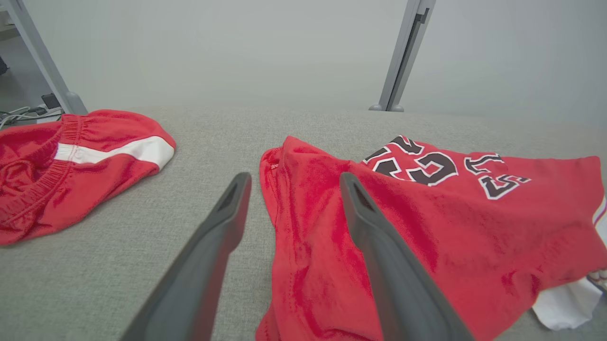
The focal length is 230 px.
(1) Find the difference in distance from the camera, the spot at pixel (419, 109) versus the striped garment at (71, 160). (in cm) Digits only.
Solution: 47.7
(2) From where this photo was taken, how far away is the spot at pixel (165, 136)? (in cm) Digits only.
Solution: 29.5
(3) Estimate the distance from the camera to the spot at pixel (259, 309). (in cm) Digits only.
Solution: 16.8
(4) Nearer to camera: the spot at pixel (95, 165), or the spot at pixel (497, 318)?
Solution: spot at pixel (497, 318)
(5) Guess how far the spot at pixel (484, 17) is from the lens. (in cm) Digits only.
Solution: 54.9
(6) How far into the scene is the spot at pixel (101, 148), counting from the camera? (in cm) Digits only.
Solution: 26.8
